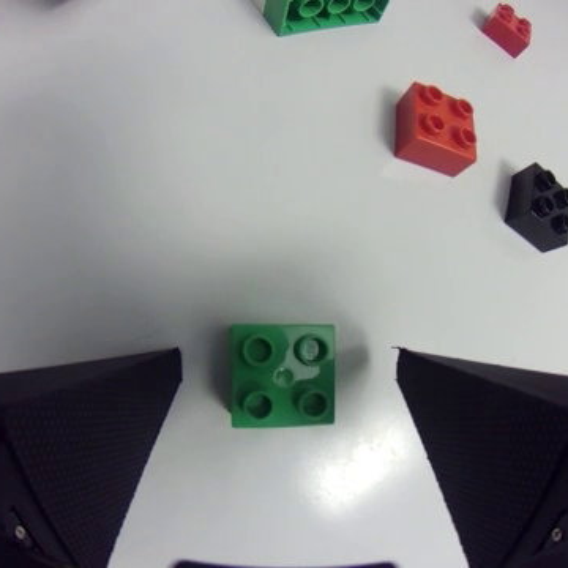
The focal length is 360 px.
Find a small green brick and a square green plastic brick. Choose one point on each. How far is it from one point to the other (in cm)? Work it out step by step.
Small green brick: pixel (295, 16), depth ≈ 14.7 cm
Square green plastic brick: pixel (281, 354), depth ≈ 10.2 cm
Gap in the image plane ≈ 14.9 cm
Depth gap = 14.7 - 10.2 = 4.5 cm
Total distance = √(gap in the image plane² + depth gap²) = √(14.9² + 4.5²) = 15.6 cm
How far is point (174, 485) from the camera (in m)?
0.105
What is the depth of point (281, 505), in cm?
11.0
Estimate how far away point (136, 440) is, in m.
0.079
